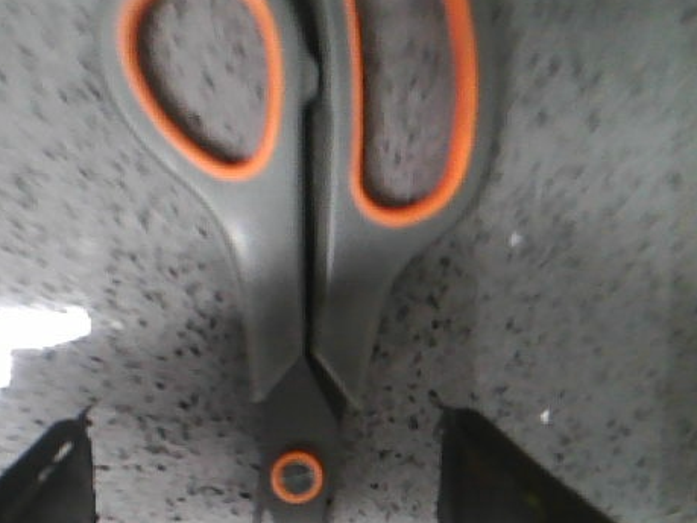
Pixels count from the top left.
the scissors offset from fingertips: 1.0 centimeters to the right, 2.2 centimeters up, 3.9 centimeters forward
